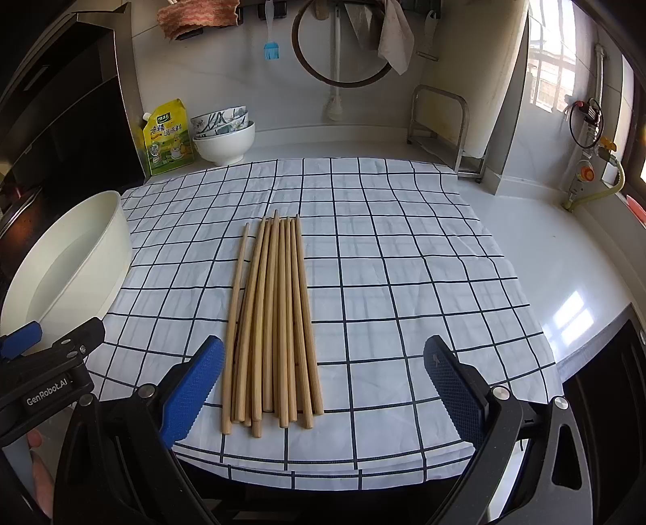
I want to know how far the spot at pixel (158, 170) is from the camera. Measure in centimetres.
Around 47.7 centimetres.
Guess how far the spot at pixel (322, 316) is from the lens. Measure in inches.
Around 8.5 inches.
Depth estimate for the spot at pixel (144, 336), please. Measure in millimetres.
Around 196 millimetres.
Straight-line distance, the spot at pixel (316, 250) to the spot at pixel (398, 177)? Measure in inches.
Around 8.7 inches.
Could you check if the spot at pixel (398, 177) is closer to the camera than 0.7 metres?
Yes.
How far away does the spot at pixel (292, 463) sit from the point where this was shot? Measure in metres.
Around 0.133 metres.
